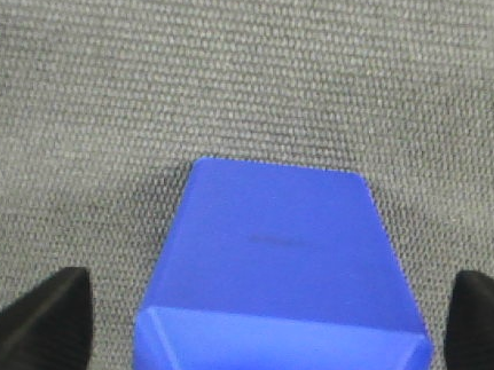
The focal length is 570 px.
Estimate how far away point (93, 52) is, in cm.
13.9
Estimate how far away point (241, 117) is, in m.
0.14
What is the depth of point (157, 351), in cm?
8.2
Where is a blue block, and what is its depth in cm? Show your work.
Pixel: (282, 347)
Edge pixels: (140, 309), (420, 319)
Apparent span = √((420 - 140)² + (319 - 309)²) = 280 px
Physical span ≈ 4.2 cm
Distance from the camera = focal length × physical span / apparent span = 570 × 4.2 / 280 = 8.6 cm
